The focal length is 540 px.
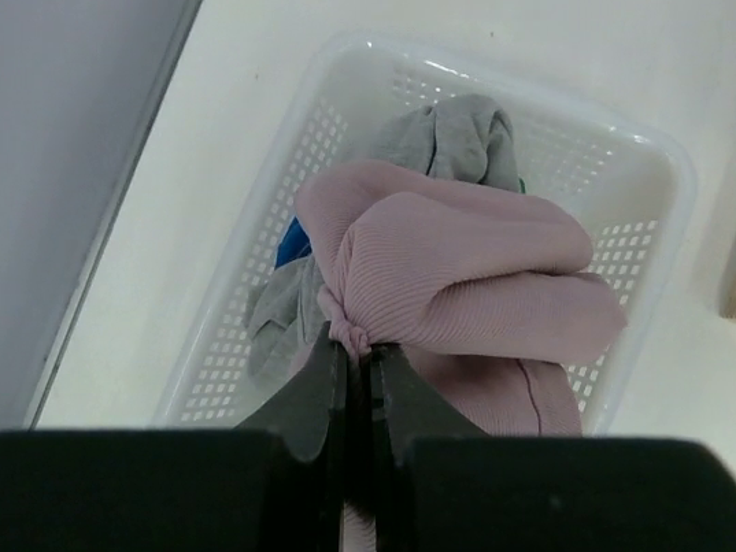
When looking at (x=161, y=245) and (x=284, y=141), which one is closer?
(x=284, y=141)

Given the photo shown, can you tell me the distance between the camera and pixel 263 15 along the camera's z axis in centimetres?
48.4

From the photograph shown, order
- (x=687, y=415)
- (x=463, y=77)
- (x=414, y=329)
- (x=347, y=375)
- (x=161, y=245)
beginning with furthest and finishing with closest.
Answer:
1. (x=161, y=245)
2. (x=687, y=415)
3. (x=463, y=77)
4. (x=414, y=329)
5. (x=347, y=375)

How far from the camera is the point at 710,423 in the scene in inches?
16.04

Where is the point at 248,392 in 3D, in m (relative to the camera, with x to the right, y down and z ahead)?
(-0.094, 0.092, 0.426)

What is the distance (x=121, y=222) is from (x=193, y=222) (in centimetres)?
6.9

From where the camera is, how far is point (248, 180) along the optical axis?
1.546 ft

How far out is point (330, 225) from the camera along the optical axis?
14.1 cm

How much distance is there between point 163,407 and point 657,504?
0.372 metres

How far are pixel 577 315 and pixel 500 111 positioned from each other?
203 millimetres

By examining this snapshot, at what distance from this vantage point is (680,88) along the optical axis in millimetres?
432

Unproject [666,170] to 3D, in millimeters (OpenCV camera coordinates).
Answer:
(189, -67, 332)

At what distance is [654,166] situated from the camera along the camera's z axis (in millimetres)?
337

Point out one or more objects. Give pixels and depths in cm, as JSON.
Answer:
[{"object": "basket", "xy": [646, 166], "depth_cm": 34.2}, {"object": "pink garment", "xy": [468, 269], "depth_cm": 13.3}]

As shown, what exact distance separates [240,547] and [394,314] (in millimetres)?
92

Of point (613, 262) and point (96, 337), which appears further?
point (96, 337)

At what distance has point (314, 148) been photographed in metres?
0.389

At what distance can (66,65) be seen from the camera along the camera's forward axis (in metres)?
0.429
